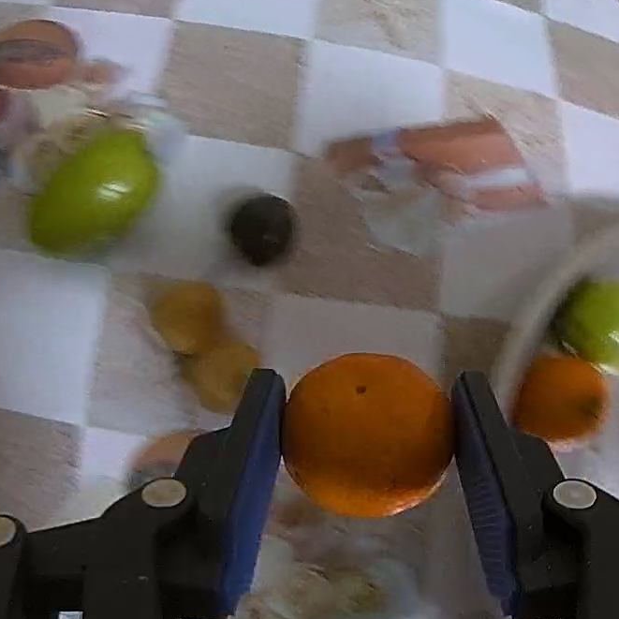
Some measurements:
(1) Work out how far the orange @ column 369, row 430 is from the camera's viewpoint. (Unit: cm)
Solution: The depth is 10 centimetres.
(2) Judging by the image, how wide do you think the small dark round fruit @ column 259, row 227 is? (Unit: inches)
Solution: It measures about 1 inch.
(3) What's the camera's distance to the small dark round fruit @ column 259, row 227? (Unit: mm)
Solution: Looks like 208 millimetres.
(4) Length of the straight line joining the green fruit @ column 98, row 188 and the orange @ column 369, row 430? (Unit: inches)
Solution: approx 5 inches
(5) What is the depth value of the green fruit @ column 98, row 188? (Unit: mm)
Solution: About 185 millimetres from the camera.
